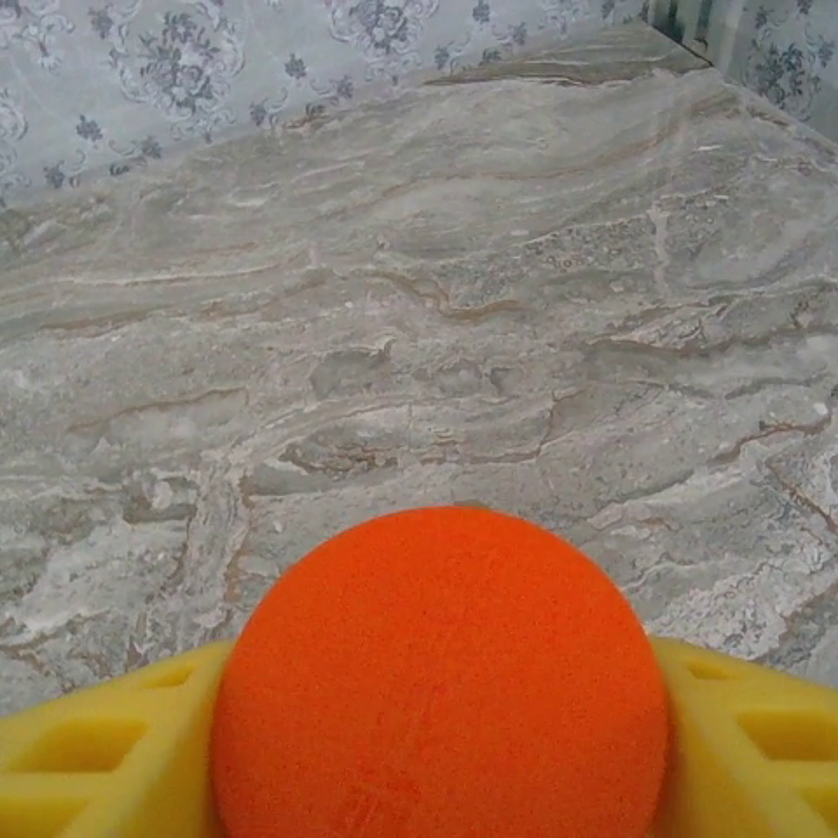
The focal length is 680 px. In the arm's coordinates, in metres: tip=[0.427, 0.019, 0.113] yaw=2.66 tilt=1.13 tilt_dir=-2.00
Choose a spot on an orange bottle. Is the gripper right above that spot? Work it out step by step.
Orange bottle: at (442, 664)
Where the gripper would land: (443, 677)
Gap right in the image ≈ 0.001 m
Gap up in the image ≈ -0.005 m
Image right, in the arm's axes = (cos(yaw), sin(yaw)) = (cos(2.66), sin(2.66)) = (-0.886, 0.463)
Image up, in the arm's axes = (-sin(yaw), cos(yaw)) = (-0.463, -0.886)
Move = gap right × image right + gap up × image up = 0.001 × (-0.886, 0.463) + (-0.005) × (-0.463, -0.886) = (0.001, 0.005) m
Target = tip + move = (0.427, 0.019) + (0.001, 0.005) = (0.428, 0.024) m
Distance to move = √(0.001² + 0.005²) = 0.005 m
Lined up (within 0.02 m)? 0.005 < 0.02, so yes
